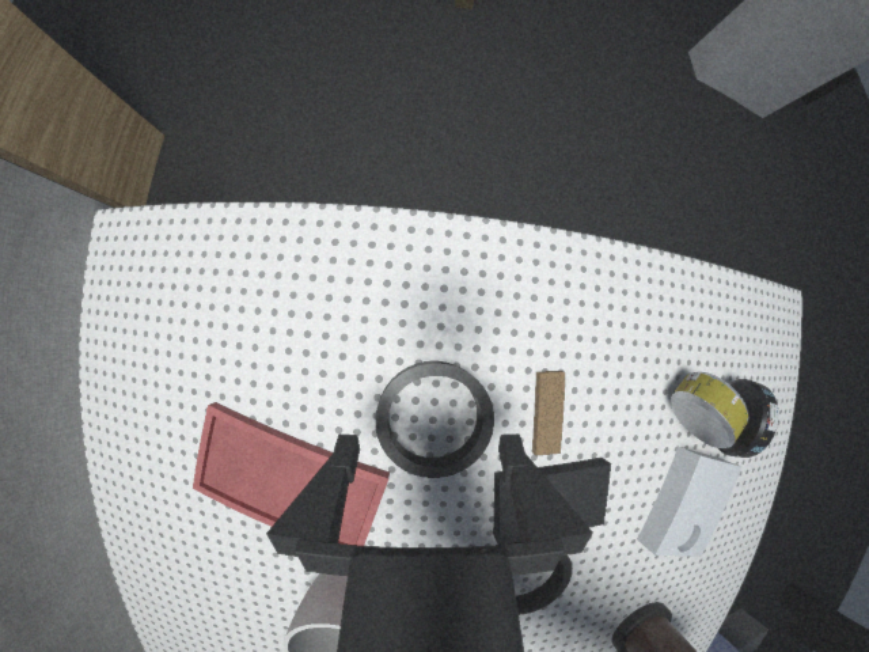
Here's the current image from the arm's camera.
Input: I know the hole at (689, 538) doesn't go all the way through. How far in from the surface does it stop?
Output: 0.5 inches
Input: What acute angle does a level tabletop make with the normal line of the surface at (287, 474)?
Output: 90°
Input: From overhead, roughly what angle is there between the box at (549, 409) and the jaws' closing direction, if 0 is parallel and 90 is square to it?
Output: 89°
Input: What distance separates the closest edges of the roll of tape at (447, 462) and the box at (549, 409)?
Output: 1.7 inches
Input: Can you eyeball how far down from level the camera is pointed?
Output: 85°
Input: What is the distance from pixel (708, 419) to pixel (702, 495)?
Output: 4.1 inches
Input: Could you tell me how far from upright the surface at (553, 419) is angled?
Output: 90°
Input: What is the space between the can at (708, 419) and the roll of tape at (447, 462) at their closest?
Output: 7.3 inches
